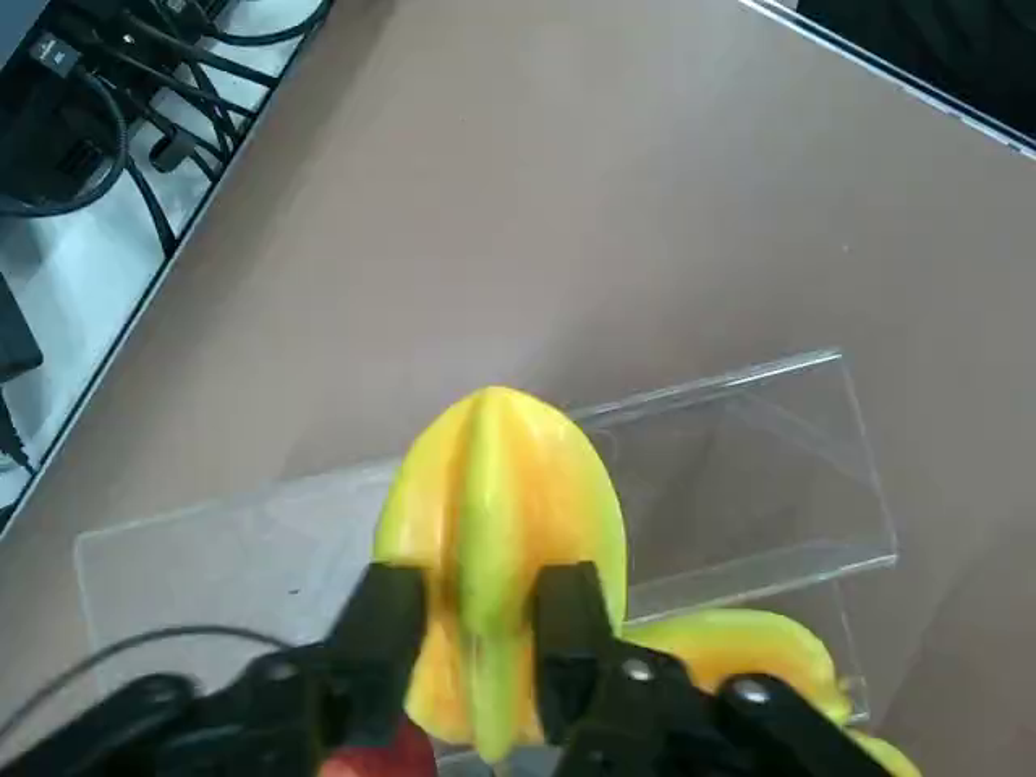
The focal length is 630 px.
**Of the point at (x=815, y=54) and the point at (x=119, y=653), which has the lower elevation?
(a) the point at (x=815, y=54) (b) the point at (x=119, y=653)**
a

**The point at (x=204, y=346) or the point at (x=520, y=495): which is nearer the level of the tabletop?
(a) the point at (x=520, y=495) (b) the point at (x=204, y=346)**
b

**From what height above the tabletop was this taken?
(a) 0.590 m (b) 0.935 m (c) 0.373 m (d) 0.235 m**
c

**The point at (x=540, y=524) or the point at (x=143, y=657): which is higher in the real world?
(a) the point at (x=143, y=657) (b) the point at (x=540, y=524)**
b

